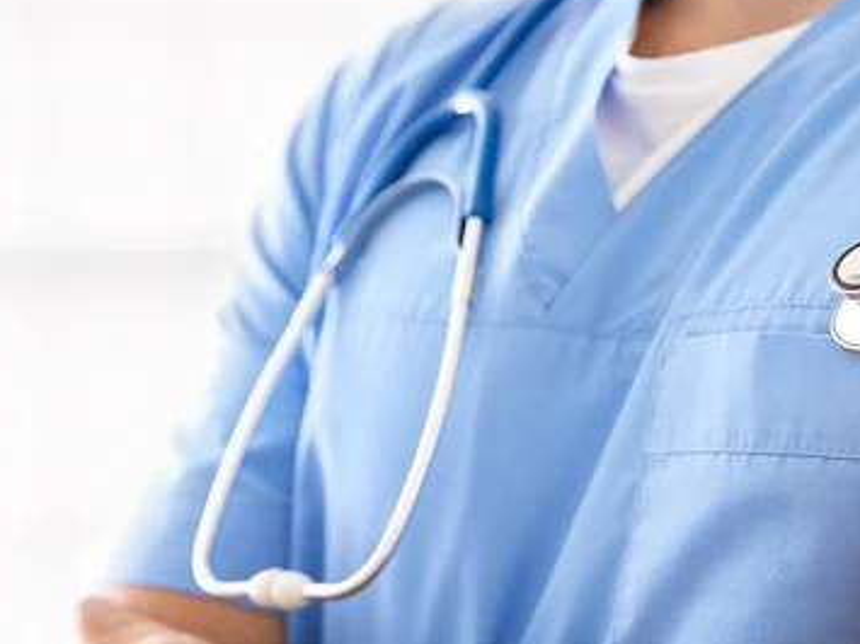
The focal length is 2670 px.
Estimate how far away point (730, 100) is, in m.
1.04
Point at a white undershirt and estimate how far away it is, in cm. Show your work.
Pixel: (672, 105)
Edges: (602, 161), (805, 23)
Size in pixels = √((805 − 602)² + (161 − 23)²) = 245 px
Real size ≈ 9.8 cm
Depth = focal length × real size / size in pixels = 2670 × 9.8 / 245 = 106.8 cm
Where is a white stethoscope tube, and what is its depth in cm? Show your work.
Pixel: (260, 395)
Edges: (245, 594), (459, 197)
Size in pixels = √((459 − 245)² + (594 − 197)²) = 451 px
Real size ≈ 17.7 cm
Depth = focal length × real size / size in pixels = 2670 × 17.7 / 451 = 104.8 cm
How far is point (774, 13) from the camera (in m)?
1.07
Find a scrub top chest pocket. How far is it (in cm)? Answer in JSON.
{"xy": [783, 514], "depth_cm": 93.3}
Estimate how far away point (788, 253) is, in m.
0.97
